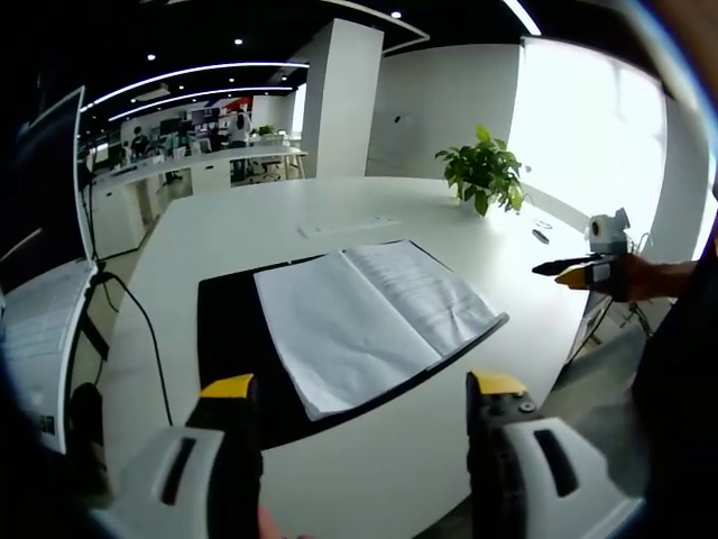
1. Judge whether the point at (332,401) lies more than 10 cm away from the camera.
Yes
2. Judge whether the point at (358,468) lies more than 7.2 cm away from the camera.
Yes
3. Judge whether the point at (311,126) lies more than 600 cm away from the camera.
No
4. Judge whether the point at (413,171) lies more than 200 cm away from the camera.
Yes
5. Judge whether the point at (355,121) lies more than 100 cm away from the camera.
Yes
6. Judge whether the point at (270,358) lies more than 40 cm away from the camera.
No
